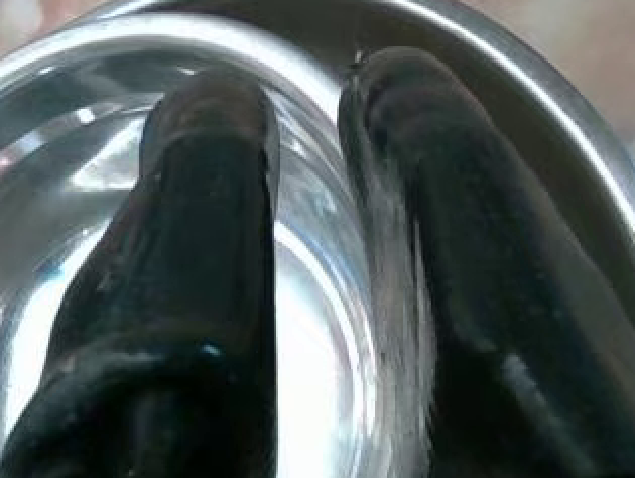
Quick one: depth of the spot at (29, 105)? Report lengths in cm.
16.1cm
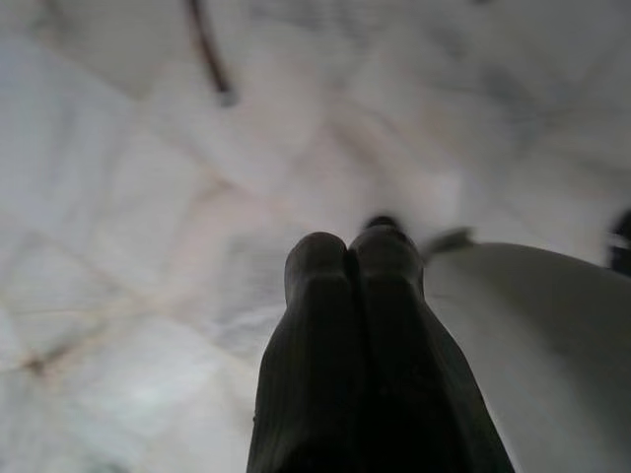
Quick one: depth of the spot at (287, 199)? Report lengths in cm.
59.9cm
